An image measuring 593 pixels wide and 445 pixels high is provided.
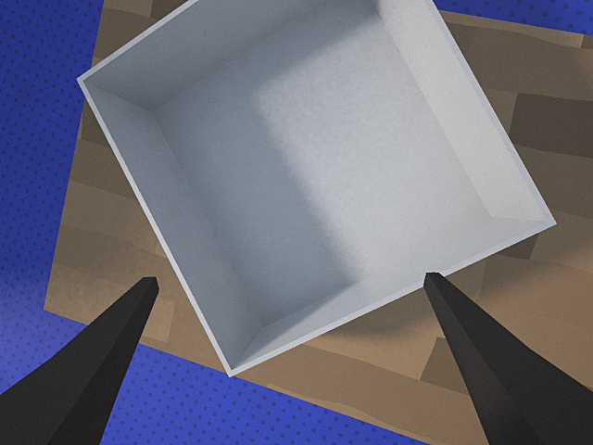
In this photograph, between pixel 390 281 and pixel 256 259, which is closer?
pixel 390 281

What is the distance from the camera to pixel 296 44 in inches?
11.08

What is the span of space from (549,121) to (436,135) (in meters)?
0.080

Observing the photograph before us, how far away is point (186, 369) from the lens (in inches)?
12.42

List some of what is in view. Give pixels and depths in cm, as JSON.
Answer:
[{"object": "bin", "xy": [309, 160], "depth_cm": 28.4}]

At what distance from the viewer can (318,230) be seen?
286 millimetres

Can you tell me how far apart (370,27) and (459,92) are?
0.345 ft

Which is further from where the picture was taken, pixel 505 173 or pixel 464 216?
pixel 464 216

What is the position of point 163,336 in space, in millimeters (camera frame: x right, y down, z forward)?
(-120, 104, 317)

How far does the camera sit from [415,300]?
27.9 centimetres

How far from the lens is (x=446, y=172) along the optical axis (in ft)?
0.878

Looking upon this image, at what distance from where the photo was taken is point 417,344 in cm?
28.0

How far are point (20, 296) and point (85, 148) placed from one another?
160 mm

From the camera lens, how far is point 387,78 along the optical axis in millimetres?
271

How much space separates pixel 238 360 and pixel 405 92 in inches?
9.11

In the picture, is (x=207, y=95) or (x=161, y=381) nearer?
(x=207, y=95)

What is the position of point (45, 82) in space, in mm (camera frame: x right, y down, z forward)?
(-233, -130, 325)

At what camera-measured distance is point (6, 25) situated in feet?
1.078
